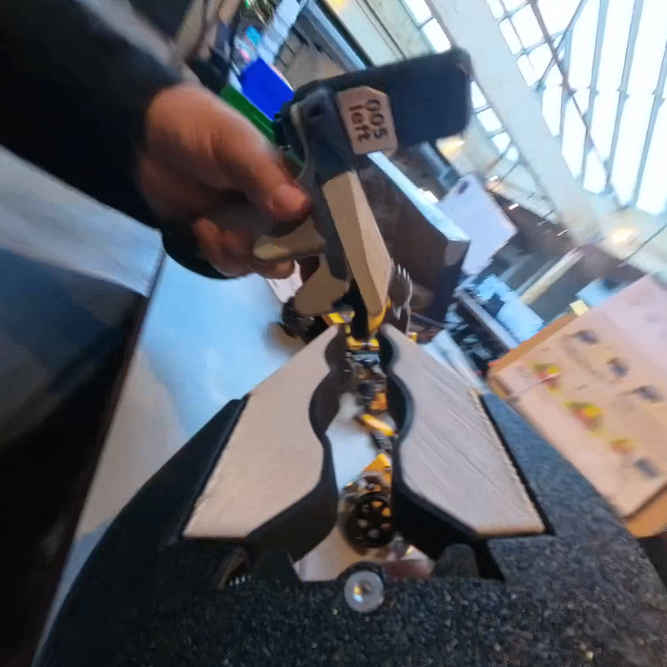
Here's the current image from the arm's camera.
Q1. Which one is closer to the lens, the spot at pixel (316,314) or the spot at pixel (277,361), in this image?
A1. spot at pixel (316,314)

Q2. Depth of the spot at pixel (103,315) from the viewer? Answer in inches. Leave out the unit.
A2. 13.4

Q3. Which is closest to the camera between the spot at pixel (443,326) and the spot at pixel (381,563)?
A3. spot at pixel (381,563)

